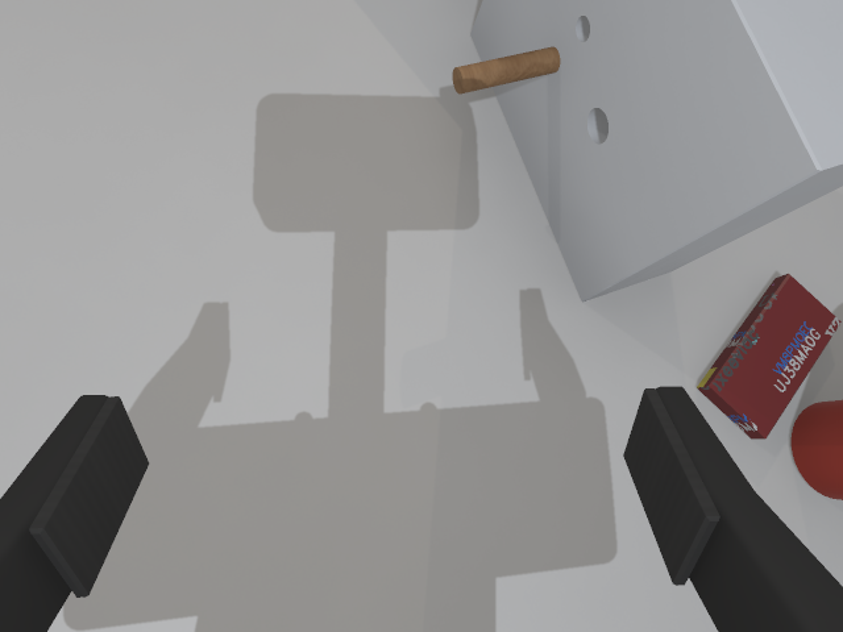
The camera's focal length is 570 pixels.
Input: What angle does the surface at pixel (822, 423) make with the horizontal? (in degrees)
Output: 90 deg
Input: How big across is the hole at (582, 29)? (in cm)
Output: 0.7cm
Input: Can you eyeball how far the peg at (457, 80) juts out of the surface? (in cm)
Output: 3.2cm
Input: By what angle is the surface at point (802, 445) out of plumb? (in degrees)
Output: 0 deg
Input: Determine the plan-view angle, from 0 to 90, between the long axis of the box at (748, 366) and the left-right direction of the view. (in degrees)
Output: 48 deg
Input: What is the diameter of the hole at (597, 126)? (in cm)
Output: 1.0cm
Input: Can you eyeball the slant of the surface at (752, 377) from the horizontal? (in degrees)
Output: 0 deg
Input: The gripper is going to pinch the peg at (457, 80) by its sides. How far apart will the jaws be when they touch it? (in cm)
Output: 0.7cm
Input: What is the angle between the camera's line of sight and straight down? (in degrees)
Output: 17 deg
